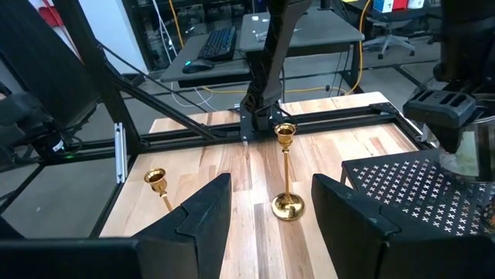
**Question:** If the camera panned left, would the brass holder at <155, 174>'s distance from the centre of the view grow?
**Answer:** no

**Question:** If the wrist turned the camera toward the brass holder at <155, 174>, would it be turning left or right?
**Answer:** left

